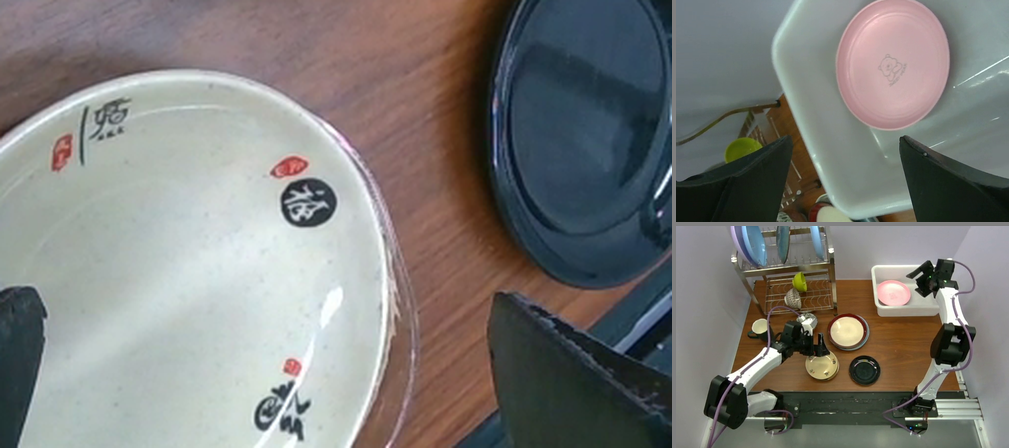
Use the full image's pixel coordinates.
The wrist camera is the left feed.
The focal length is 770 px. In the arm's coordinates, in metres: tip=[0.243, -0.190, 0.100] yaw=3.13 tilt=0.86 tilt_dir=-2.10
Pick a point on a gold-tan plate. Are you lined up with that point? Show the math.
Gold-tan plate: pixel (157, 331)
Where the gripper would land if lowered vertically: (142, 240)
Gap right in the picture ≈ 0.005 m
Gap up in the picture ≈ -0.027 m
Picture right, in the arm's axes = (cos(yaw), sin(yaw)) = (cos(3.13), sin(3.13)) = (-1.000, 0.012)
Picture up, in the arm's axes = (-sin(yaw), cos(yaw)) = (-0.012, -1.000)
Move = gap right × picture right + gap up × picture up = 0.005 × (-1.000, 0.012) + (-0.027) × (-0.012, -1.000) = (-0.005, 0.027) m
Goal = tip + move = (0.243, -0.190) + (-0.005, 0.027) = (0.238, -0.163) m
Distance to move = √((-0.005)² + 0.027²) = 0.027 m
Lined up (within 0.02 m)? 0.027 ≥ 0.02, so no
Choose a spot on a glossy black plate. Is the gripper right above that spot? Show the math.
Glossy black plate: pixel (610, 93)
Where the gripper would land if lowered vertically: (142, 240)
Gap right in the picture ≈ 0.213 m
Gap up in the picture ≈ 0.039 m
Picture right, in the arm's axes = (cos(yaw), sin(yaw)) = (cos(3.13), sin(3.13)) = (-1.000, 0.012)
Picture up, in the arm's axes = (-sin(yaw), cos(yaw)) = (-0.012, -1.000)
Move = gap right × picture right + gap up × picture up = 0.213 × (-1.000, 0.012) + 0.039 × (-0.012, -1.000) = (-0.213, -0.036) m
Goal = tip + move = (0.243, -0.190) + (-0.213, -0.036) = (0.030, -0.226) m
Distance to move = √((-0.213)² + (-0.036)²) = 0.216 m
Lined up (within 0.02 m)? 0.216 ≥ 0.02, so no
